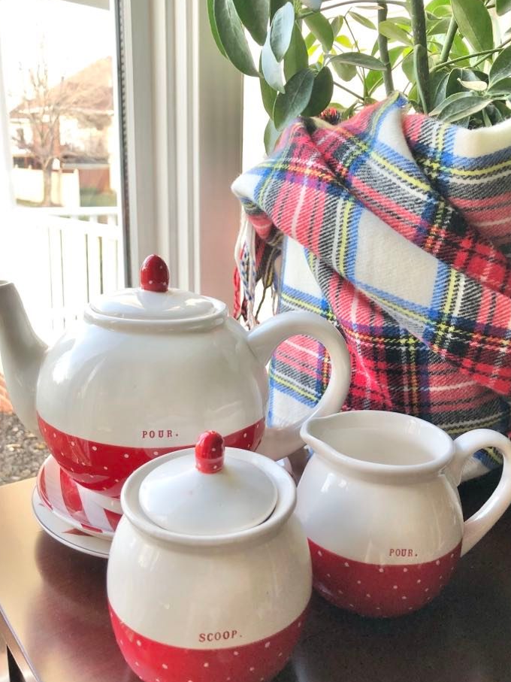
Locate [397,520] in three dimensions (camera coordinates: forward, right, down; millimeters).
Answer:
(389, 89, 112)

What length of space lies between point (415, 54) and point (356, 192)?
148 mm

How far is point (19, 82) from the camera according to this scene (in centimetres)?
87

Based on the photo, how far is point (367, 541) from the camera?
390 millimetres

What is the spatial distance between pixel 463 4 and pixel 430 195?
19cm

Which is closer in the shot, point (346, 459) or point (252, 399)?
point (346, 459)

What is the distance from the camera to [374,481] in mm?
395

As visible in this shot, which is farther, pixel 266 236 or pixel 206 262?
pixel 206 262

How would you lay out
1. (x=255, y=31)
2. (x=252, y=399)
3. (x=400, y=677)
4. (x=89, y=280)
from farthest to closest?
(x=89, y=280) > (x=255, y=31) > (x=252, y=399) > (x=400, y=677)

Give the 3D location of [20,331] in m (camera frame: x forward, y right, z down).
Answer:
(0.51, -0.19, -0.01)

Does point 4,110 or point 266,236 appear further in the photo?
point 4,110

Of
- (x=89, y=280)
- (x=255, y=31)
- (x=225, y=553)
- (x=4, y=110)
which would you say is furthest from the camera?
(x=89, y=280)

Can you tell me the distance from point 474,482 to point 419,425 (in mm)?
182

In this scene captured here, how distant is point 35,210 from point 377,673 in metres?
0.83

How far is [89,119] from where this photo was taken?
92 centimetres

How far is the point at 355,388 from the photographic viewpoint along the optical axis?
0.58m

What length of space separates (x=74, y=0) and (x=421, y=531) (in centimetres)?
83

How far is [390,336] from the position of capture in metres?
0.54

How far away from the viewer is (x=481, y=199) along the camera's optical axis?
18.9 inches

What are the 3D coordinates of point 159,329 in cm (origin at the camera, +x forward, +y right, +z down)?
(45, -7, -1)

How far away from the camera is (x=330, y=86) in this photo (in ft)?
2.01

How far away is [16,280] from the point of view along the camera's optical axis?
1.01m

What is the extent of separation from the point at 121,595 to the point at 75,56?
0.79 meters
